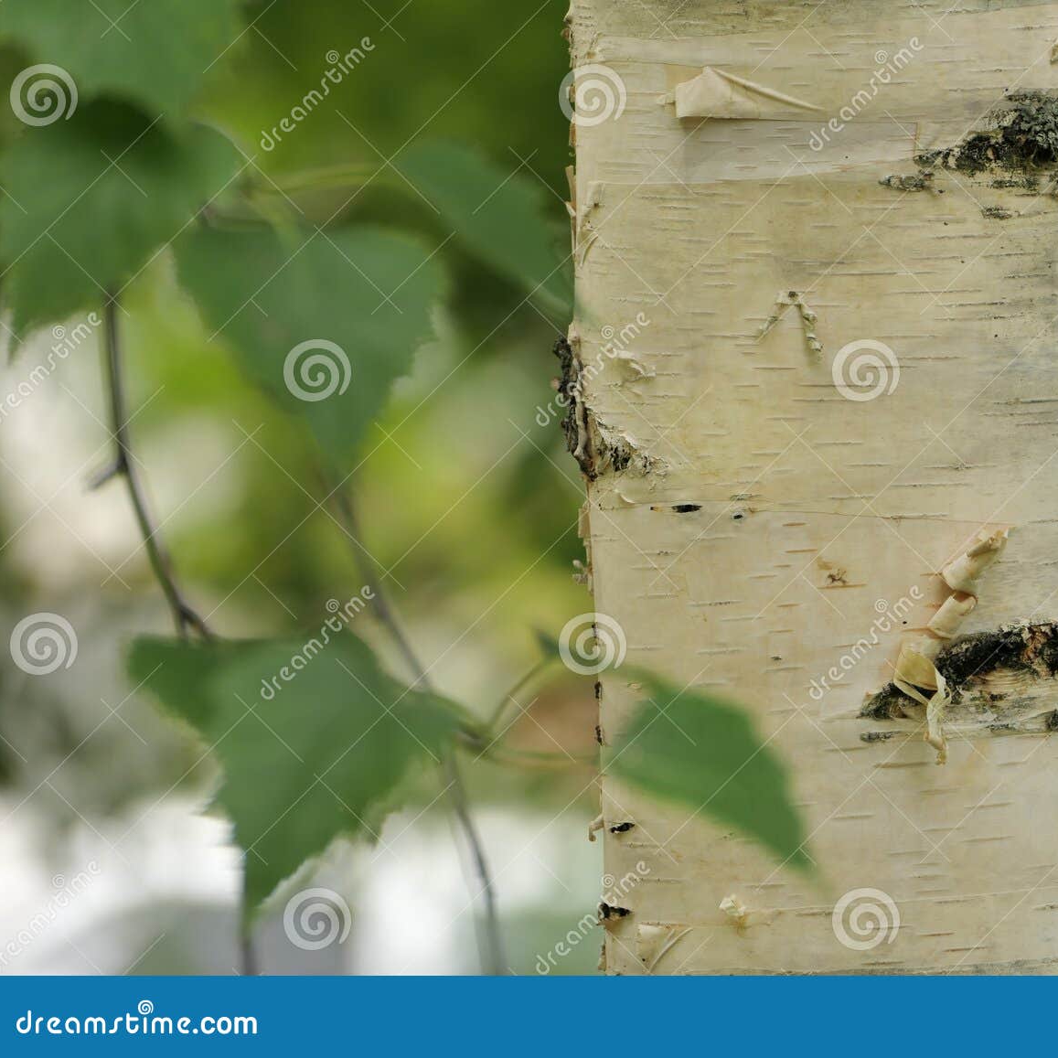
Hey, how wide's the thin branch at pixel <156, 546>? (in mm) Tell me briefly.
I'd estimate 4 millimetres.

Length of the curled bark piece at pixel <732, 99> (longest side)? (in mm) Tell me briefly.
38 millimetres or so.

